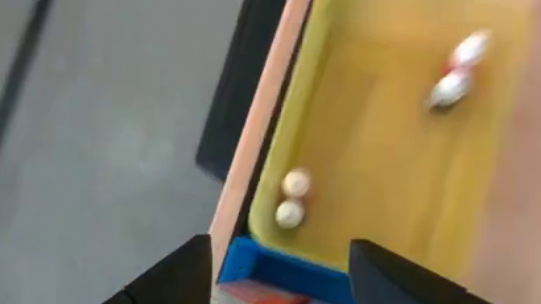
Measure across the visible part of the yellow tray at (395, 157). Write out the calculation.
Actual span: about 15.6 cm
Edges: (286, 96), (496, 155)
Span in pixels = sqrt((496 - 286)^2 + (155 - 96)^2) = 218 px
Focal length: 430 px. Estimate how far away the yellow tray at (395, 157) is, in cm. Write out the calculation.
Distance = focal length * actual span / span in pixels = 430 * 15.6 / 218 = 30.8 cm
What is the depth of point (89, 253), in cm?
126.5
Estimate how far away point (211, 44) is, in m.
1.25
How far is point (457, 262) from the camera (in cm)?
29.5
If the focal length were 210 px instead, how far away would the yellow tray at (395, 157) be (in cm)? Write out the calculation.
Distance = focal length * actual span / span in pixels = 210 * 15.6 / 218 = 15.0 cm
